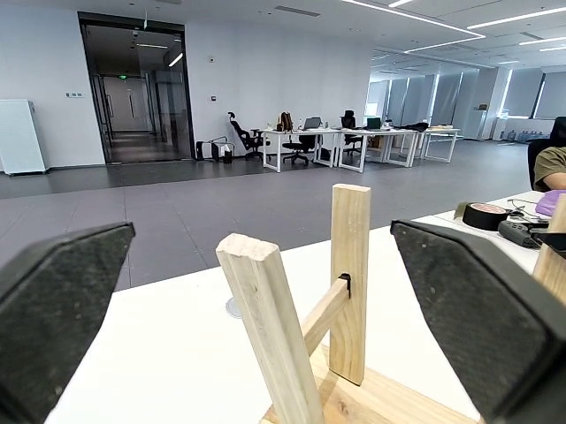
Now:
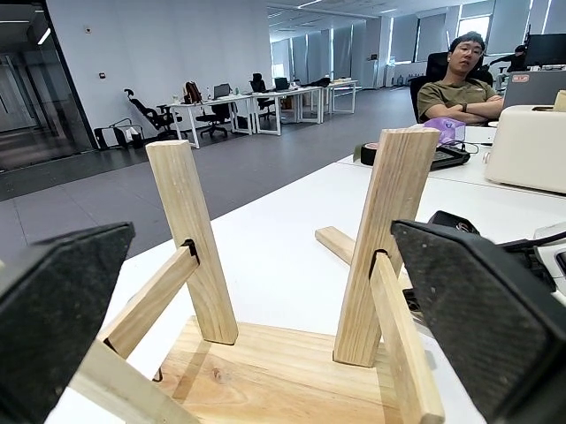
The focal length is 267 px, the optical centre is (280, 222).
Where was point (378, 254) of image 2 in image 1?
hidden
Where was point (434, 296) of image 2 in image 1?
on the gripper
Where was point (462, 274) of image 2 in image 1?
on the gripper
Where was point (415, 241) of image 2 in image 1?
on the gripper
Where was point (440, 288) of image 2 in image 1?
on the gripper
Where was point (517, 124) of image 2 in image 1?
out of view
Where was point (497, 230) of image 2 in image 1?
out of view
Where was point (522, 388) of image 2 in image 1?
on the gripper
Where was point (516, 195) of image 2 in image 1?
out of view
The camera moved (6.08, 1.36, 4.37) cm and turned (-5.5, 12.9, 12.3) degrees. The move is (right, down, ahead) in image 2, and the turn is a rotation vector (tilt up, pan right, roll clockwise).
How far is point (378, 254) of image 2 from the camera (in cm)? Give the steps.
Match in image 1: hidden, so can't triangulate
Depth ~ 17.6 cm
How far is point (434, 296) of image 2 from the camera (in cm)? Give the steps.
Match in image 1: it moves with the camera, so can't triangulate
Depth ~ 7.4 cm
